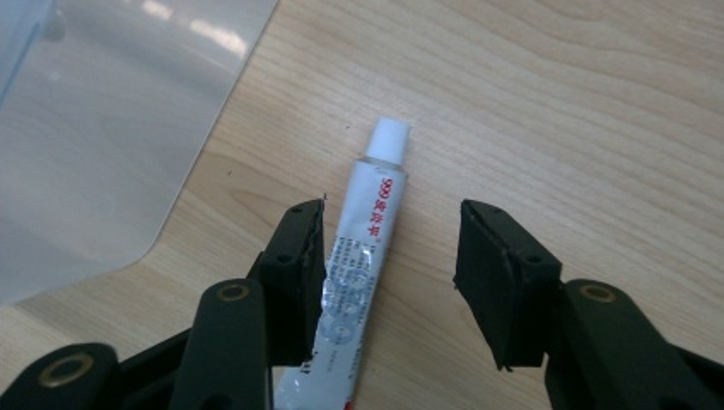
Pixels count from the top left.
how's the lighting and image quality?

Dim, slightly soft, but clear enough

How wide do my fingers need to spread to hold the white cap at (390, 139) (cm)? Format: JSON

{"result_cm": 1.3}

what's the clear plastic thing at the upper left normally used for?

It looks like a plastic bin or tray, normally used for holding or storing items.

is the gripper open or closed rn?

The gripper is open, with a clear gap between its two black fingers.

